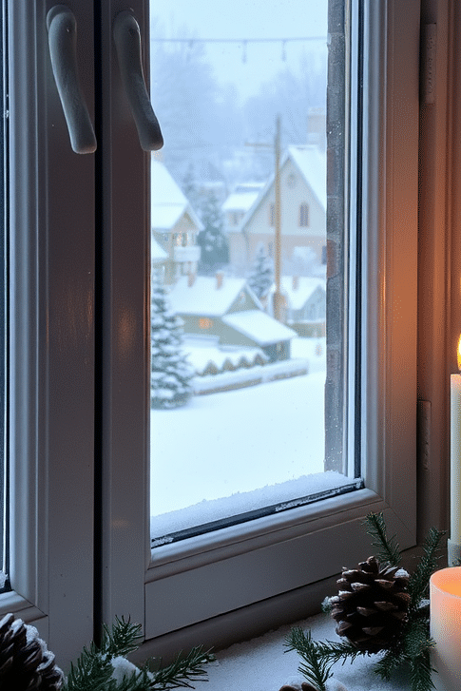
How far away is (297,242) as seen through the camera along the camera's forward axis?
1.13 metres

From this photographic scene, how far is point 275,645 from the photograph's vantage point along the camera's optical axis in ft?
3.48

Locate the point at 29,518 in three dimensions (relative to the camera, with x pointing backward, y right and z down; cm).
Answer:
(-91, -17, 14)

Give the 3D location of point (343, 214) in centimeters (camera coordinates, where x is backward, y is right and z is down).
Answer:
(-116, 12, -15)

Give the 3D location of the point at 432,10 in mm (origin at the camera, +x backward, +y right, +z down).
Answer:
(-1157, 227, -376)

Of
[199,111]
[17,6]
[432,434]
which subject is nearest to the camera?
[17,6]

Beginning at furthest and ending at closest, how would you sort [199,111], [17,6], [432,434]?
1. [432,434]
2. [199,111]
3. [17,6]

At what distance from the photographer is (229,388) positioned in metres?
1.08

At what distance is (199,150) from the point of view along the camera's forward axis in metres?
1.02

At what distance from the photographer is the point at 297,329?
1146 millimetres

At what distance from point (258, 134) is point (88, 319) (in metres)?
0.29

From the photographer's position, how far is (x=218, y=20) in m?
1.02

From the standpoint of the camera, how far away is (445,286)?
1.22m

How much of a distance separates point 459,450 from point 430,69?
0.43 metres

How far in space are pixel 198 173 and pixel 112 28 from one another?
176mm

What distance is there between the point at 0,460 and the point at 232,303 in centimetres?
29

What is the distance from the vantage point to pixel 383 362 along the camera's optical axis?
1.18m

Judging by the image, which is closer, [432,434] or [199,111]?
[199,111]

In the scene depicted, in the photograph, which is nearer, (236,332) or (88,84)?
(88,84)

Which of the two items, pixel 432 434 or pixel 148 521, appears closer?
pixel 148 521

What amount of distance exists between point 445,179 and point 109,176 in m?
0.45

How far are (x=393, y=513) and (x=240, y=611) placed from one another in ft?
0.75

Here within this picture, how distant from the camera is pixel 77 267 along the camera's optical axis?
0.91 meters
